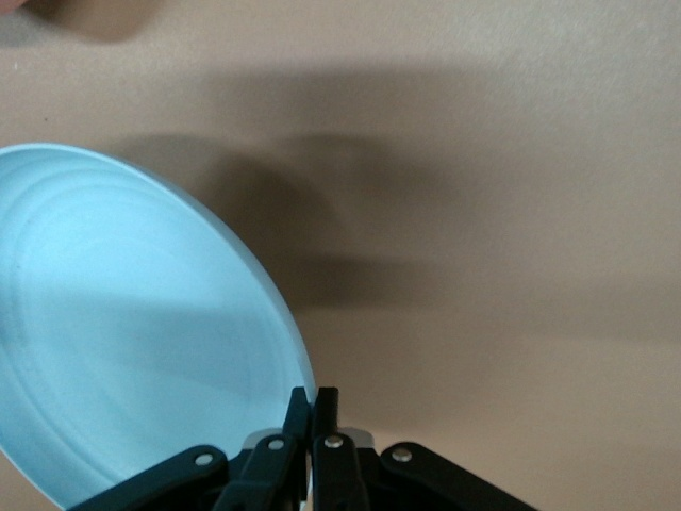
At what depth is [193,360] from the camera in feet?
0.627

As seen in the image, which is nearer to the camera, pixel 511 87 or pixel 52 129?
pixel 511 87

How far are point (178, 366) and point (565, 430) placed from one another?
0.759 feet

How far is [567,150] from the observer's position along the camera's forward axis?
0.631 feet

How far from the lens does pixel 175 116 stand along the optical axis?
22.9cm

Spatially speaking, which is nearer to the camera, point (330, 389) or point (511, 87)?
point (330, 389)

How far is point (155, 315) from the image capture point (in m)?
0.188

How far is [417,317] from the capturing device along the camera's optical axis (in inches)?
9.63

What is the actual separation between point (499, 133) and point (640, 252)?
9.3cm

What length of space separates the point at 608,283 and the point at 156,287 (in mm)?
222

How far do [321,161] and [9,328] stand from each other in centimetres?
18.0

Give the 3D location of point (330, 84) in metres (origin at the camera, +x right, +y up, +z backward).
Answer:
(-0.006, 0.086, -0.204)

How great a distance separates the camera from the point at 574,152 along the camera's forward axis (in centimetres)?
19.2

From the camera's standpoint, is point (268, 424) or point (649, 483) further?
point (649, 483)

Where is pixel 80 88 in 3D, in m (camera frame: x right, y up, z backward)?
(-0.152, 0.097, -0.236)

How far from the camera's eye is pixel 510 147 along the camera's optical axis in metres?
0.197

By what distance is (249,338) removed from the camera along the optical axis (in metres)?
0.174

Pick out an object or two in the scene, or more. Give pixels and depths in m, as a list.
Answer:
- light blue plate [128, 329]: 0.196 m
